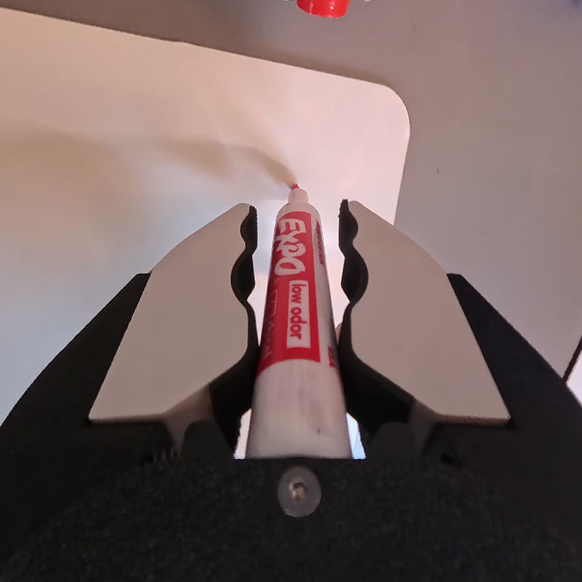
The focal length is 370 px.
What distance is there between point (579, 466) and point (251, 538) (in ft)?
0.16

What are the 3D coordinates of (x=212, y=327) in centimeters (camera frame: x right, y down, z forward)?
(-1.6, 0.7, 8.2)

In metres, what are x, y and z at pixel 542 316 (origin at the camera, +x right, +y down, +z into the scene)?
(0.185, 0.016, 0.273)

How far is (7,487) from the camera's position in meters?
0.06

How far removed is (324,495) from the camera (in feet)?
0.18

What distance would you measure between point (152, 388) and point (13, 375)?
0.11 meters

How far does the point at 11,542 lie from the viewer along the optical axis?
0.181 ft

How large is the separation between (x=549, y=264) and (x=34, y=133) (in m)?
0.30

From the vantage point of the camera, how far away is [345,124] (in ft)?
0.51

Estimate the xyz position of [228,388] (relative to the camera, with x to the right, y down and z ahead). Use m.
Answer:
(-0.011, 0.017, 0.073)

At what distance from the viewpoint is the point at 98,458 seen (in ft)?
0.21

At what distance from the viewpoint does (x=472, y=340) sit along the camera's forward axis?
0.08 meters

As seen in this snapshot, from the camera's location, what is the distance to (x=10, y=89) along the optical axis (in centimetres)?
11.0

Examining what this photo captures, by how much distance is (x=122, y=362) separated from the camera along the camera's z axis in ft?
0.25

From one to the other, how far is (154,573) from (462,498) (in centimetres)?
3.9

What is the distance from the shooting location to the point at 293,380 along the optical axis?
0.07m
